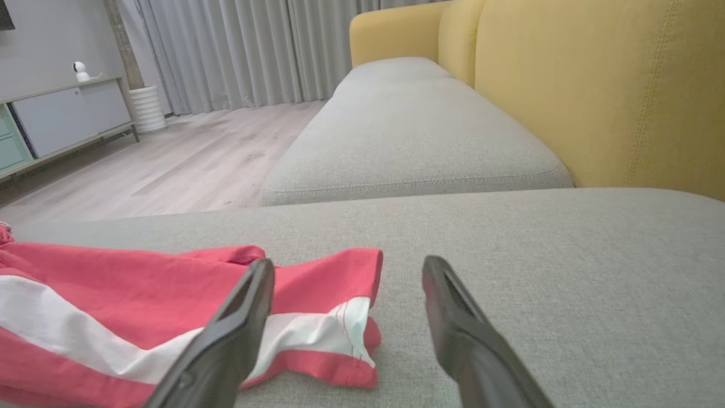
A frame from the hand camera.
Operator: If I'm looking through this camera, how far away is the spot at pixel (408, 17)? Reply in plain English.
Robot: The spot at pixel (408, 17) appears at a camera distance of 2632 millimeters.
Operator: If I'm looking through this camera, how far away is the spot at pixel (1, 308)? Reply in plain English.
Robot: The spot at pixel (1, 308) appears at a camera distance of 191 millimeters.
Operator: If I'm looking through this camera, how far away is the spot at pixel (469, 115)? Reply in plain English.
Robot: The spot at pixel (469, 115) appears at a camera distance of 877 millimeters.
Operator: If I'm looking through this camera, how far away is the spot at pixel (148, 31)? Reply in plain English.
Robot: The spot at pixel (148, 31) appears at a camera distance of 3643 millimeters.
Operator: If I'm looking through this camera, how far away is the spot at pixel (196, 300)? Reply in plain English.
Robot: The spot at pixel (196, 300) appears at a camera distance of 239 millimeters.
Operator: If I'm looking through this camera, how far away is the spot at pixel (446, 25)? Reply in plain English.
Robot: The spot at pixel (446, 25) appears at a camera distance of 2260 millimeters.
